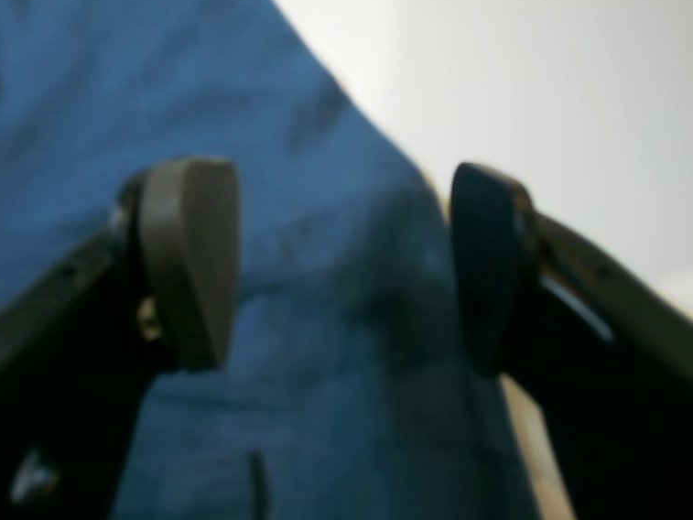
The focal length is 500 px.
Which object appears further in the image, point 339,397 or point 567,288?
point 339,397

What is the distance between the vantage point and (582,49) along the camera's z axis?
167 millimetres

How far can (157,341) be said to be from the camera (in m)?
0.089

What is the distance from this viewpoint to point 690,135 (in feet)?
0.515

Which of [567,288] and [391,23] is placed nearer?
[567,288]

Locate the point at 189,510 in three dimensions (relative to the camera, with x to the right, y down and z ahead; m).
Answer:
(-0.049, 0.078, 0.159)

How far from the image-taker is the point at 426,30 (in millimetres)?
176

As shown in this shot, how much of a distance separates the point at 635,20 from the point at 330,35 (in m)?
0.105

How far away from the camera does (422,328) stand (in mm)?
159

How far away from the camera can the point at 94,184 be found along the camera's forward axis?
187mm

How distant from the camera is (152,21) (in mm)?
194

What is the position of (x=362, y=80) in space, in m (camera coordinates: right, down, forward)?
(0.006, -0.064, 0.175)

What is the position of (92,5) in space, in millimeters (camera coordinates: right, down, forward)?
(-105, -105, 200)

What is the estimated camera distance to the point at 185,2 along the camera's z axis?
192mm

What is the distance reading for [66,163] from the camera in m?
0.191

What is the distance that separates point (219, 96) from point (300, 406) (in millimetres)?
114

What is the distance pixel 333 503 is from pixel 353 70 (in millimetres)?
142

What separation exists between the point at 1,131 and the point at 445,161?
172mm

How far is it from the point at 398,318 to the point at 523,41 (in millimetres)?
104

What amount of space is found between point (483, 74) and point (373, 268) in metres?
0.077
